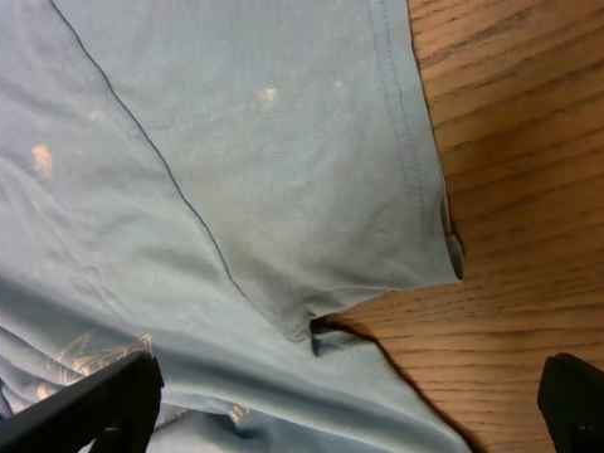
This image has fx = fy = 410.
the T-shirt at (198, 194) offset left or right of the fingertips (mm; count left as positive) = 78
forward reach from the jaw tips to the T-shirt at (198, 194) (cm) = 12.2
